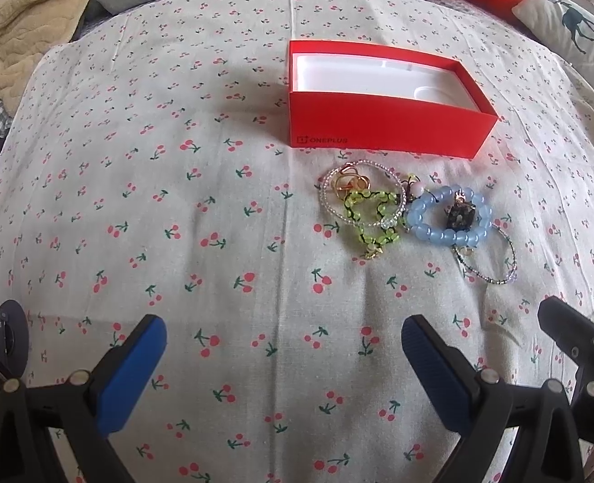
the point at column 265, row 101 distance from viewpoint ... 24 centimetres.
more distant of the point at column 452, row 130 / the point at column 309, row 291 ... The point at column 452, row 130.
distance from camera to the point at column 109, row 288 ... 16 centimetres.
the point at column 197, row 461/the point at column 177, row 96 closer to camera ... The point at column 197, row 461.
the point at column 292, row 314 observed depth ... 16 centimetres.
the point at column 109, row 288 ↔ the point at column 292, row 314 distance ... 13 centimetres.
